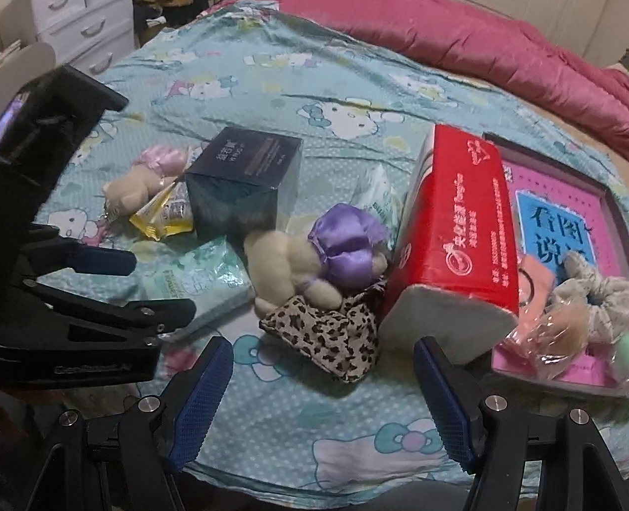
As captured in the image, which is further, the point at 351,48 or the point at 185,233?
the point at 351,48

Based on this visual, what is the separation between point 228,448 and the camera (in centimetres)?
18.0

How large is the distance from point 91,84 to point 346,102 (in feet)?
1.18

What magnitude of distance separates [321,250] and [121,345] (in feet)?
0.45

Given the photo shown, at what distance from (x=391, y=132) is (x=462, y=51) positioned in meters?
0.34

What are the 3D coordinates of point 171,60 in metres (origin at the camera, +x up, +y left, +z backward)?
(0.354, 0.263, -0.434)

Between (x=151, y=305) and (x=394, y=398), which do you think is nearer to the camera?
(x=151, y=305)

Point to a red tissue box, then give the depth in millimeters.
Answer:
[457, 244], 162 millimeters

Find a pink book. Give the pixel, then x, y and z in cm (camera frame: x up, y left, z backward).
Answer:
[561, 239], at (2.0, -27.7, -26.4)

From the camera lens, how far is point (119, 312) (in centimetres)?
12.0

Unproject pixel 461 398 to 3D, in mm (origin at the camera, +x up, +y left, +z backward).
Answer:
(-42, -43, -76)

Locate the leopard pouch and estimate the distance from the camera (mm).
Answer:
[327, 333], 188 mm

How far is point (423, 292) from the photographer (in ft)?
0.49

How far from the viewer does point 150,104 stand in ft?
1.15

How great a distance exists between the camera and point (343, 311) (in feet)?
0.68

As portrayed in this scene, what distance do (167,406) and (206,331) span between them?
5.56 inches

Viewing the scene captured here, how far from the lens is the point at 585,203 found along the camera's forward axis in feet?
0.97

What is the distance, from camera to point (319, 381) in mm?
196

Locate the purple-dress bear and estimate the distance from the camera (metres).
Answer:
[312, 263], 0.205 metres

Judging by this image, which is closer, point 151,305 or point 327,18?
point 151,305

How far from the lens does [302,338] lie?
0.613 feet
